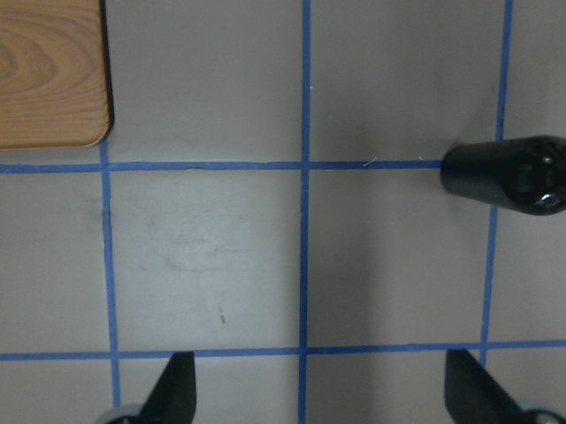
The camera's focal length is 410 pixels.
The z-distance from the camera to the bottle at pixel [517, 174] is 358 millimetres.
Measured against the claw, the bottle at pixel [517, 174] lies right.
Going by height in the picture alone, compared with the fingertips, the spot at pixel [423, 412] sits lower.
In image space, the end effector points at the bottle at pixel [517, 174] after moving up.
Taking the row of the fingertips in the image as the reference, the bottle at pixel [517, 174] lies above it.
